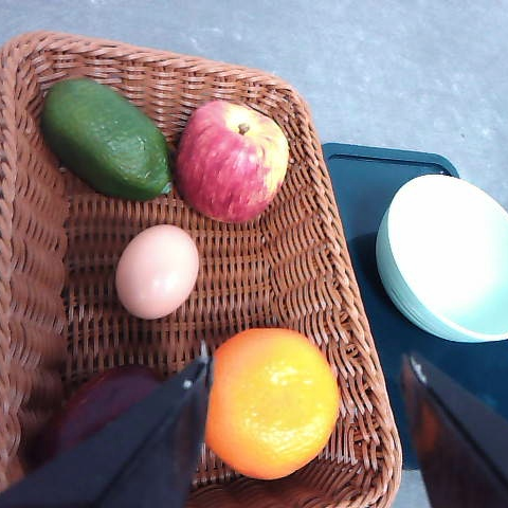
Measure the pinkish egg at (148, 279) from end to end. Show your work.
Physical span ≈ 5.4 cm
Opposite edges: (123, 305), (190, 238)
Apparent span = √((190 − 123)² + (305 − 238)²) = 95 px
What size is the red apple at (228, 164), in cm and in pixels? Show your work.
Physical span ≈ 7.6 cm
Opposite edges: (204, 214), (255, 111)
Apparent span = √((255 − 204)² + (214 − 111)²) = 115 px
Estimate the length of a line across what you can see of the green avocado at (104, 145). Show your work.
Physical span ≈ 5.4 cm
Opposite edges: (81, 177), (134, 107)
Apparent span = √((134 − 81)² + (177 − 107)²) = 88 px
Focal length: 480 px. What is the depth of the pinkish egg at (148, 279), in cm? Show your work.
Distance = focal length × physical span ÷ apparent span = 480 × 5.4 ÷ 95 = 27.3 cm
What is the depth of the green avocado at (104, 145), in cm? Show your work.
Distance = focal length × physical span ÷ apparent span = 480 × 5.4 ÷ 88 = 29.5 cm
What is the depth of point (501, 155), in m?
0.552
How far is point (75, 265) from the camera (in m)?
0.288
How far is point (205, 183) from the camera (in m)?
0.297
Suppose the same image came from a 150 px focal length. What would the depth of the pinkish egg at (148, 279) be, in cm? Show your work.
Distance = focal length × physical span ÷ apparent span = 150 × 5.4 ÷ 95 = 8.5 cm
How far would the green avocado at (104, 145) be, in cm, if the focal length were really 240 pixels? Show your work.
Distance = focal length × physical span ÷ apparent span = 240 × 5.4 ÷ 88 = 14.7 cm
